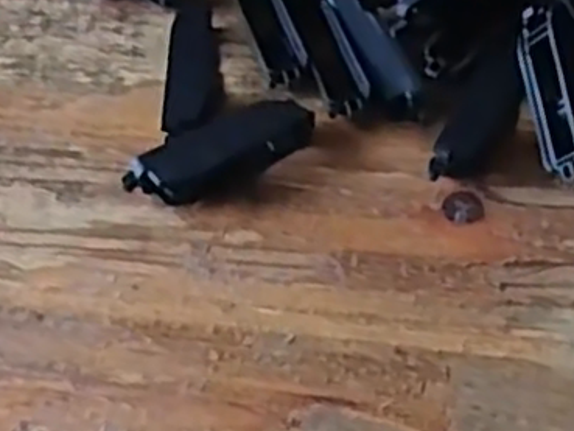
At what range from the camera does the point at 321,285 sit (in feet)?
1.15

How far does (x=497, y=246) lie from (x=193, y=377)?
120 millimetres

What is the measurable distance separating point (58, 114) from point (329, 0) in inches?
4.83

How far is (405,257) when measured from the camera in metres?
0.35

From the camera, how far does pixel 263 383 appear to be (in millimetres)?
330

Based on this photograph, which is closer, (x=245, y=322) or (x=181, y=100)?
(x=245, y=322)

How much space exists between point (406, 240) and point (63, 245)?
12.9 cm

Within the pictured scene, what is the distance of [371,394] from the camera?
32.5cm

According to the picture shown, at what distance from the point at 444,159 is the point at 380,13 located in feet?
0.24

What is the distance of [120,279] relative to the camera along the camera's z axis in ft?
1.17

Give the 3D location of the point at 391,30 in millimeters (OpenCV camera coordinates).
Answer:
(42, -75, 387)

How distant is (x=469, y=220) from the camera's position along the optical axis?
35.9 centimetres

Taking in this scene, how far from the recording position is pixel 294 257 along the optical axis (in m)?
0.36

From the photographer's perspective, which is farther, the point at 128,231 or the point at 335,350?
the point at 128,231

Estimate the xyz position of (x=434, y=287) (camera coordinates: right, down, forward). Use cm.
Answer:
(5.4, 2.6, 34.6)

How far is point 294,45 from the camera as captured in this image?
39.0 cm

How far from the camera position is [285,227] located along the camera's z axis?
1.193 feet

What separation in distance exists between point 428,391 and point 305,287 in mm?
59

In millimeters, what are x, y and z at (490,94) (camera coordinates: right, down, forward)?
(81, -48, 374)

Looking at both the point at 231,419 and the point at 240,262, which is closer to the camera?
the point at 231,419

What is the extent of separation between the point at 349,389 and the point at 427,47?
14.3 cm
